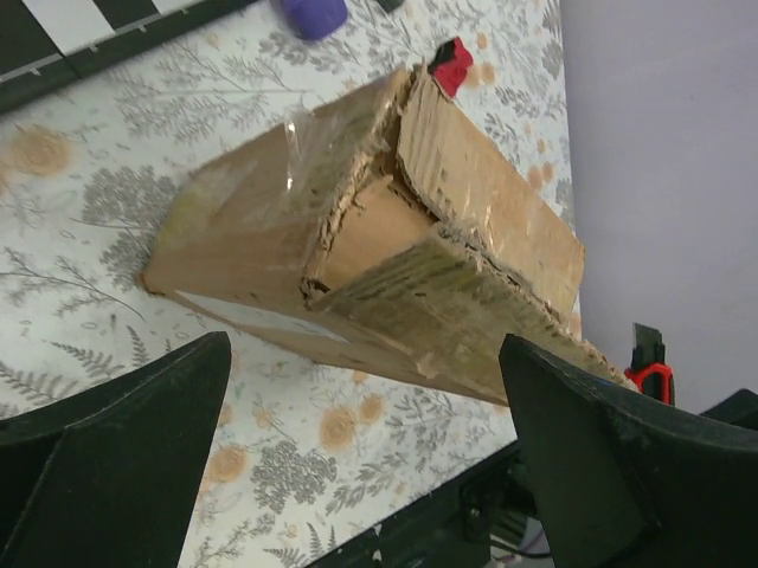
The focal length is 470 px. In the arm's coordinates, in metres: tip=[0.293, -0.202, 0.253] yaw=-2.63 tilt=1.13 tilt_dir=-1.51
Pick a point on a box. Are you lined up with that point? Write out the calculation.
Box: pixel (367, 237)
Spot straight below the gripper: (143, 331)
Gap right in the picture ≈ 0.013 m
Gap up in the picture ≈ 0.039 m
Picture right, in the arm's axes = (cos(yaw), sin(yaw)) = (cos(-2.63), sin(-2.63)) = (-0.872, -0.490)
Picture up, in the arm's axes = (-sin(yaw), cos(yaw)) = (0.490, -0.872)
Move = gap right · picture right + gap up · picture up = 0.013 · (-0.872, -0.490) + 0.039 · (0.490, -0.872) = (0.008, -0.040) m
Goal = tip + move = (0.293, -0.202) + (0.008, -0.040) = (0.301, -0.242) m
Length of the move = √(0.008² + (-0.040)²) = 0.041 m
Lined up (within 0.02 m)? 0.041 ≥ 0.02, so no
